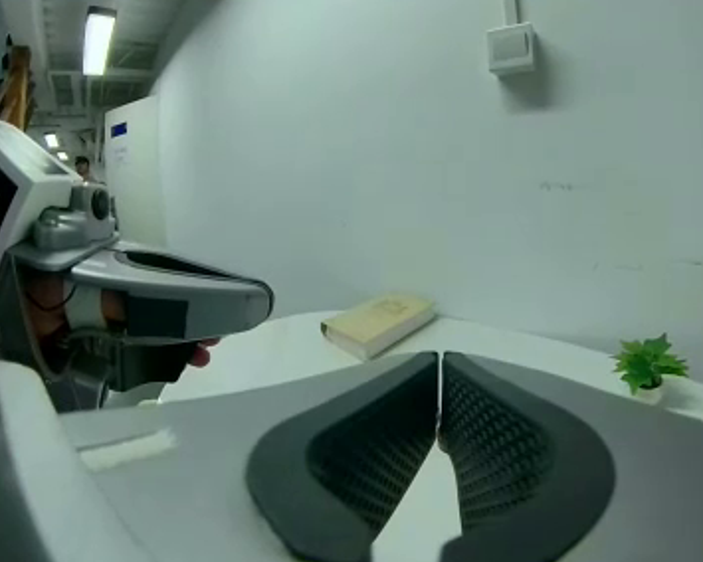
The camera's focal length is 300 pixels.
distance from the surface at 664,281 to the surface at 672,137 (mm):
262
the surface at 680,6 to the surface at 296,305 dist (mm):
1414
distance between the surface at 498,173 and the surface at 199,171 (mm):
1811
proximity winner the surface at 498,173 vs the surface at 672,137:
surface at 672,137
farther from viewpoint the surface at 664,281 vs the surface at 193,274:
surface at 664,281
